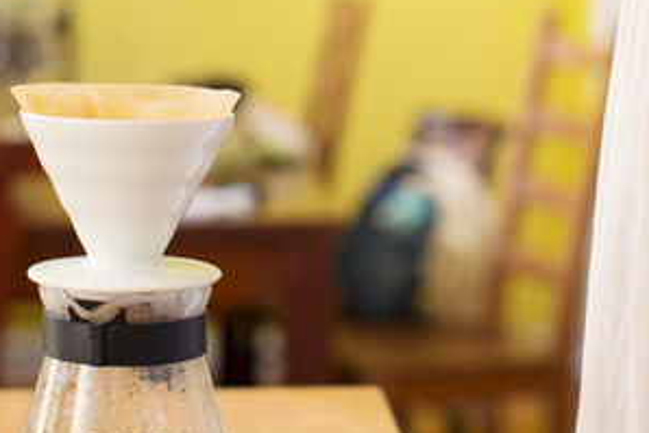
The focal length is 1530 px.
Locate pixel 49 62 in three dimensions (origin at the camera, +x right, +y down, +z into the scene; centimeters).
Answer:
(-63, -36, 358)

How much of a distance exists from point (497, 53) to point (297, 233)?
2326mm

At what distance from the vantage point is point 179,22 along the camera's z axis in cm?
447

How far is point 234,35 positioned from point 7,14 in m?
0.73

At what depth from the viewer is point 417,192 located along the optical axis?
3.14 metres

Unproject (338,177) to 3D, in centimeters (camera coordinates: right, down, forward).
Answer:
(4, -12, 462)

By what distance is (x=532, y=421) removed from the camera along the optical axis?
169 inches

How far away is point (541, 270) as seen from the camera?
283 centimetres

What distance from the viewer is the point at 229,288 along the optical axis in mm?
2433

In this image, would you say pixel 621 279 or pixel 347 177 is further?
pixel 347 177

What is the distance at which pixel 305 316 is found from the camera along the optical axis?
2.43 m

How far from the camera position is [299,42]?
4544mm

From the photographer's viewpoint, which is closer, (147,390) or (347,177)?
(147,390)

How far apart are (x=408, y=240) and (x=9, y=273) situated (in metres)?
1.04

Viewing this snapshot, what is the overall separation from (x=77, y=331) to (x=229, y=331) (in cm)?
252

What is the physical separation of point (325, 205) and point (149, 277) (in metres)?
1.70

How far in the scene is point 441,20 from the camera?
15.0 feet

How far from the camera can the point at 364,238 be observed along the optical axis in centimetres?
310

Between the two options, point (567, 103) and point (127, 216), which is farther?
point (567, 103)

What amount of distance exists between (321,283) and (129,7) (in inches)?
87.2

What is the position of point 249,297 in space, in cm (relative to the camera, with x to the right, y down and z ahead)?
(-12, 13, 244)
